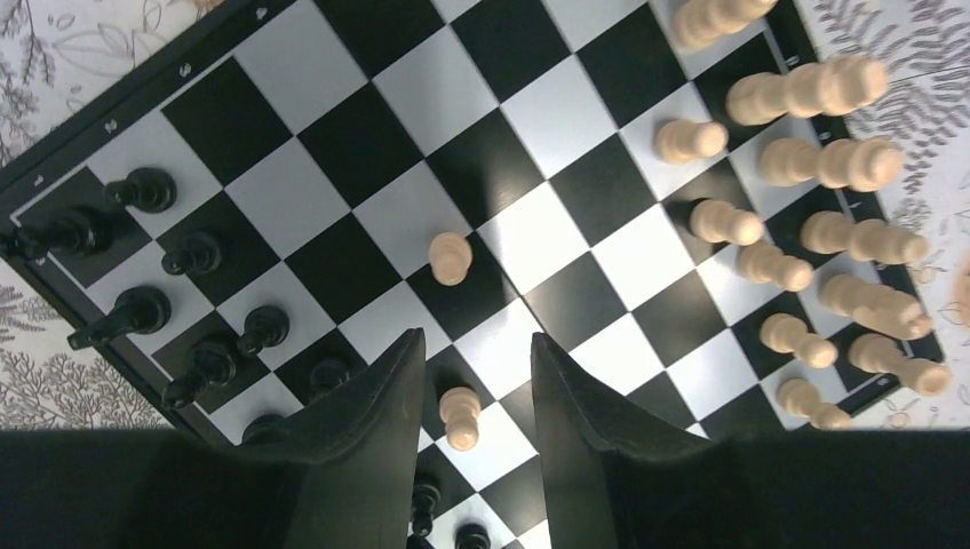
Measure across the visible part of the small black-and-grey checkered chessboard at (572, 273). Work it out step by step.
True span ≈ 33.0 cm
Edges: (36, 273), (882, 273)
Apparent span = 882 − 36 = 846 px
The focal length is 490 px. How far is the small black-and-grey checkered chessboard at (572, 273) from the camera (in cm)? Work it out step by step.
Distance from the camera = focal length × true span ÷ apparent span = 490 × 33.0 ÷ 846 = 19.1 cm
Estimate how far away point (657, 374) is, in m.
0.207
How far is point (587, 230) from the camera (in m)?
0.188
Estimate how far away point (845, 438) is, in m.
0.034
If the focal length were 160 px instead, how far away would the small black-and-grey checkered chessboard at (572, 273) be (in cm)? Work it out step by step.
Distance from the camera = focal length × true span ÷ apparent span = 160 × 33.0 ÷ 846 = 6.2 cm
